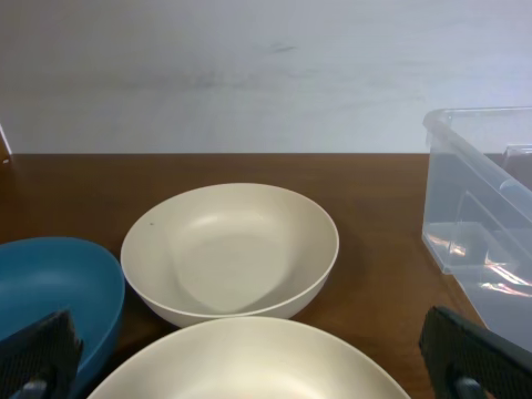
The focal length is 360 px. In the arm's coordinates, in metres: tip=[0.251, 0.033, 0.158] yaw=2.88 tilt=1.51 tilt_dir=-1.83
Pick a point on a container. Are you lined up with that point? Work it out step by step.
Container: at (514, 222)
Going straight down, the gripper lands: below the image
Gap right in the image: about 0.171 m
Gap up in the image: about 0.133 m
Image right, in the arm's axes = (cos(yaw), sin(yaw)) = (cos(2.88), sin(2.88)) = (-0.966, 0.259)
Image up, in the arm's axes = (-sin(yaw), cos(yaw)) = (-0.259, -0.966)
Move = gap right * image right + gap up * image up = 0.171 * (-0.966, 0.259) + 0.133 * (-0.259, -0.966) = (-0.200, -0.084) m
Goal = tip + move = (0.251, 0.033) + (-0.200, -0.084) = (0.051, -0.051) m
Distance to move = sqrt((-0.200)^2 + (-0.084)^2) = 0.217 m
Lined up (within 0.02 m)? 0.217 >= 0.02, so no
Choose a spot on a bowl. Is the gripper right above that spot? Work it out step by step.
Bowl: at (232, 247)
Going straight down, the gripper lands: below the image
Gap right in the image: about -0.031 m
Gap up in the image: about 0.254 m
Image right, in the arm's axes = (cos(yaw), sin(yaw)) = (cos(2.88), sin(2.88)) = (-0.966, 0.259)
Image up, in the arm's axes = (-sin(yaw), cos(yaw)) = (-0.259, -0.966)
Move = gap right * image right + gap up * image up = -0.031 * (-0.966, 0.259) + 0.254 * (-0.259, -0.966) = (-0.036, -0.253) m
Goal = tip + move = (0.251, 0.033) + (-0.036, -0.253) = (0.215, -0.220) m
Distance to move = sqrt((-0.036)^2 + (-0.253)^2) = 0.256 m
Lined up (within 0.02 m)? 0.256 >= 0.02, so no
